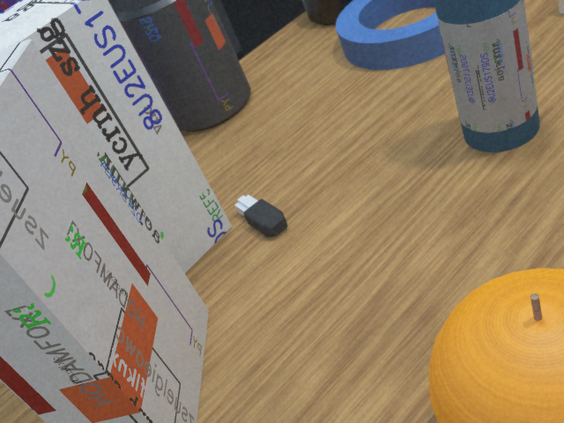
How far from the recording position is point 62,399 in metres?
0.258

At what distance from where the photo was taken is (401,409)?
0.280m

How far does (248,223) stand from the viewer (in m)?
0.411

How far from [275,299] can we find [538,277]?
168 millimetres

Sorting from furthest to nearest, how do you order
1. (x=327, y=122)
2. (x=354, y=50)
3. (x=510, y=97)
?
(x=354, y=50) → (x=327, y=122) → (x=510, y=97)

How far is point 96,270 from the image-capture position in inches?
10.30

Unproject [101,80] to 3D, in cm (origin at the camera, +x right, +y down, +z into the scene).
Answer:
(-9.3, -6.7, 33.1)

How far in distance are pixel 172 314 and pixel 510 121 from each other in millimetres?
217

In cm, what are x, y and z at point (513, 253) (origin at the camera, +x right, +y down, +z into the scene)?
(11.6, 2.1, 32.2)

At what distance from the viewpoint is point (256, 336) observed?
0.341 m

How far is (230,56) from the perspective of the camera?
51.4cm

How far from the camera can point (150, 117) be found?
1.170ft

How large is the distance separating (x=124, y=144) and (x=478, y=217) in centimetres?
19.6

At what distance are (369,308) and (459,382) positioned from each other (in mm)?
122

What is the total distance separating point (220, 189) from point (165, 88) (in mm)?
107

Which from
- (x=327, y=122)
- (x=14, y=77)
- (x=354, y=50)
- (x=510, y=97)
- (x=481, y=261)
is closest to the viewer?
(x=14, y=77)

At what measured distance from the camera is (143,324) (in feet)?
0.942

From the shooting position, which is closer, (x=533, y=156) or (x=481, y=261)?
(x=481, y=261)

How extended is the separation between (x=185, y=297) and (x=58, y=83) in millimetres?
128

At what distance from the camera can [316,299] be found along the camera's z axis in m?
0.346

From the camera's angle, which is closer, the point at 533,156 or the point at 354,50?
the point at 533,156

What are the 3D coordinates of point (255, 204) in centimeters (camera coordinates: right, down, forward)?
(-1.7, -0.5, 41.0)
